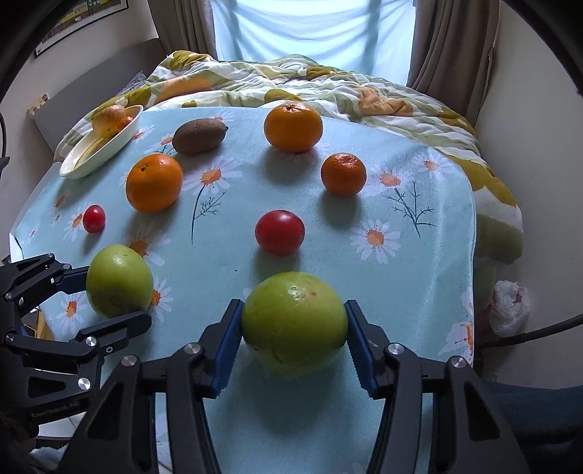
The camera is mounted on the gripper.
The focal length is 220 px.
1. Looking at this photo, would you say the spot at [290, 274] is nearer to the camera than the spot at [433, 361]?
A. Yes B. No
B
2. What's the distance to the spot at [346, 321] from the camera position?
A. 215 mm B. 101 mm
B
3. How far off is the spot at [272, 411] from whoever took this picture?
A. 216 mm B. 52 mm C. 106 mm
C
4. Report the depth value at the spot at [474, 223].
A. 128 mm B. 228 mm
A
5. How far is the spot at [132, 186] from where the picture was taken?
A. 152 mm B. 75 mm C. 307 mm D. 37 mm
A
6. Give an estimate of the distance between the spot at [346, 321] and the spot at [433, 361].
A. 86 mm B. 160 mm C. 46 mm
C
7. What's the depth of the spot at [289, 318] in this frame?
A. 91 mm B. 255 mm C. 152 mm D. 428 mm
A
